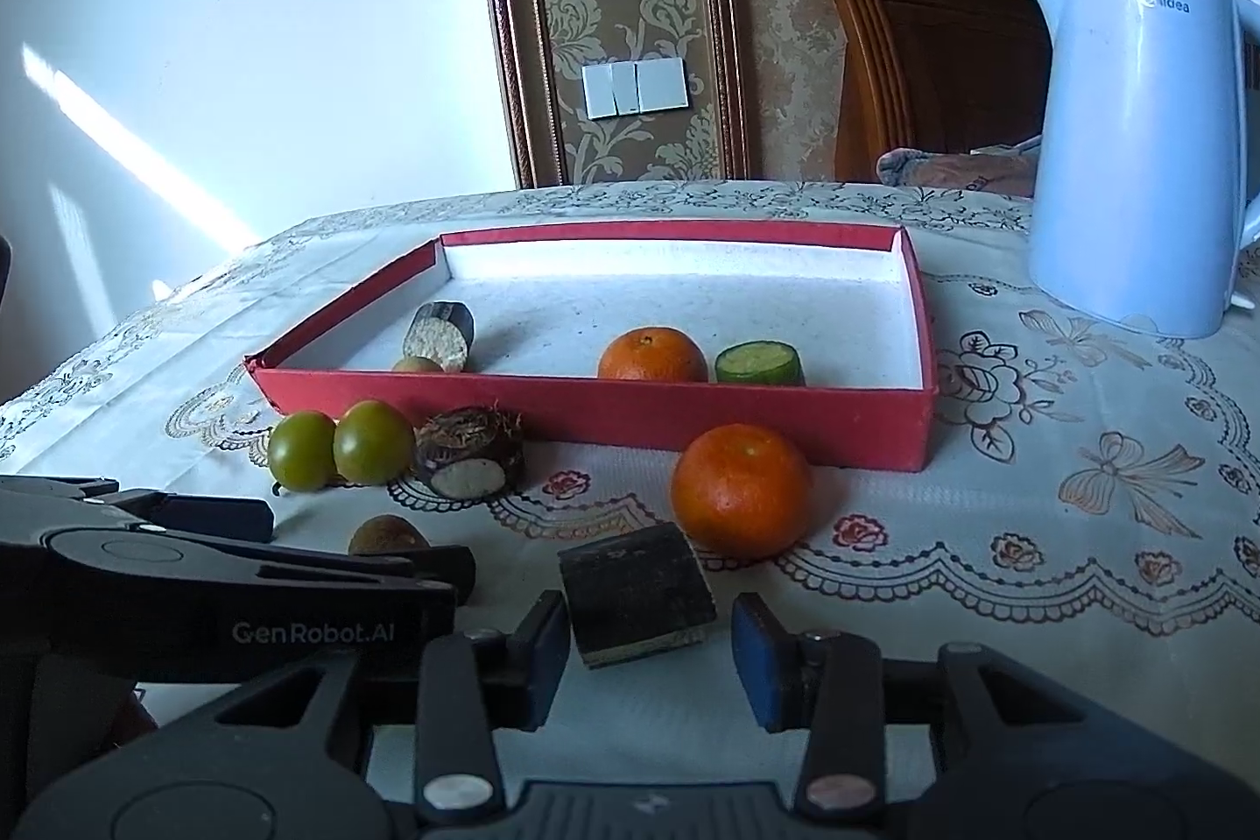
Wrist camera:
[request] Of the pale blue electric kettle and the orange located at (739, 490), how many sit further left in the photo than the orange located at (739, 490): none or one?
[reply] None.
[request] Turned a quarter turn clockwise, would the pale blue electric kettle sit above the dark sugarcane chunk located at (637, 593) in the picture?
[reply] No.
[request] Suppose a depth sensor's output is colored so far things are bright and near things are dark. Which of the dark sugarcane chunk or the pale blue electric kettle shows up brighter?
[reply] The pale blue electric kettle.
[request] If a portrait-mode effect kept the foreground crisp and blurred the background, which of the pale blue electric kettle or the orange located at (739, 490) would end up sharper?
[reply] The orange.
